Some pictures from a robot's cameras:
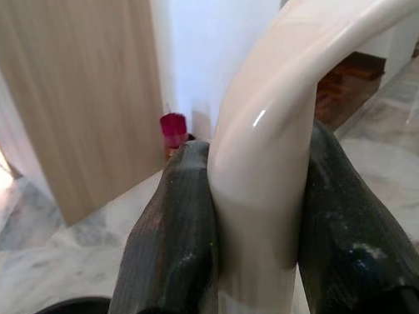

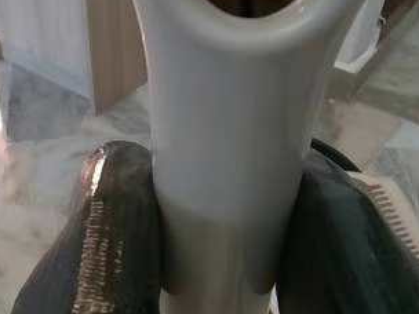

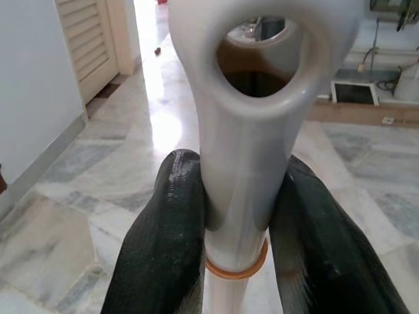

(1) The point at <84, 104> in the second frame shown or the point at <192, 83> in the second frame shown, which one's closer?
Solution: The point at <192, 83> in the second frame shown
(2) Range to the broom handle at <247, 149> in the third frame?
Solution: 2.5 inches
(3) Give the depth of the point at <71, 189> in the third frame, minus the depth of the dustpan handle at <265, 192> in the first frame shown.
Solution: 44.5 inches
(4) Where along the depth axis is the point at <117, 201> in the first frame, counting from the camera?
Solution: 45.7 inches
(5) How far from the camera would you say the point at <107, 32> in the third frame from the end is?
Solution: 35.6 inches
